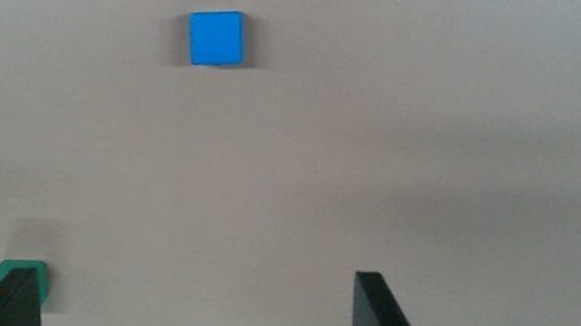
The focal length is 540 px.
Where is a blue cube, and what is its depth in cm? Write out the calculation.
Position in the image: (216, 32)
Edges: (190, 37), (242, 37)
Apparent span = 242 - 190 = 52 px
True span ≈ 5.1 cm
Distance from the camera = focal length * true span / apparent span = 540 * 5.1 / 52 = 53.0 cm
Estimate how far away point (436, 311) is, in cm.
61.2
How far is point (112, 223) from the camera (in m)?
0.605
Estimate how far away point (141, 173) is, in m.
0.593
